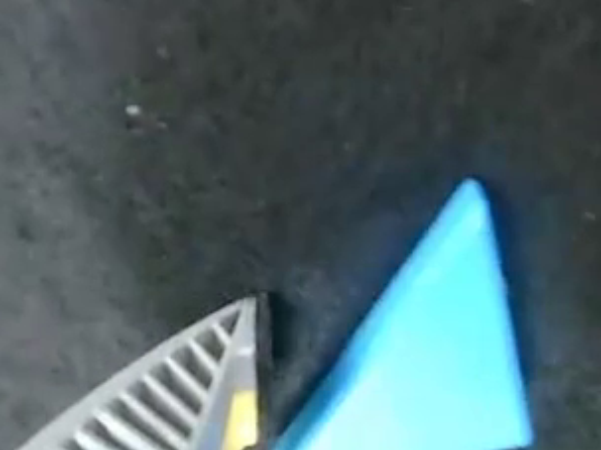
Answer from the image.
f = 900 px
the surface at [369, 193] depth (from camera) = 4.5 in
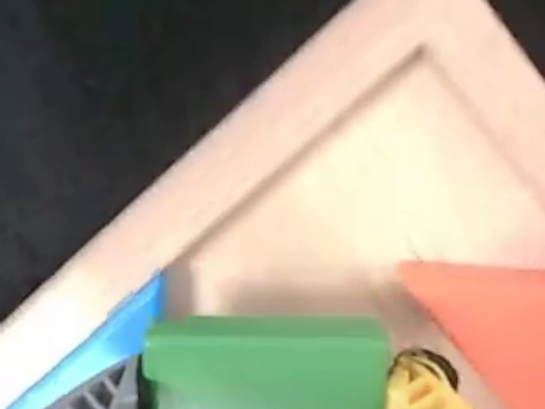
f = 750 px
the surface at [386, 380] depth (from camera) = 4.4 in
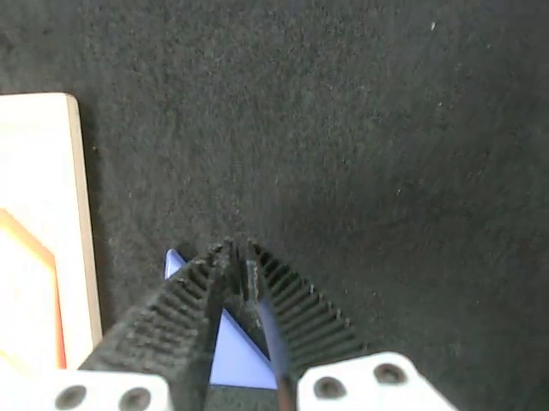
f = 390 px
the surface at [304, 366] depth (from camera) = 3.2 in
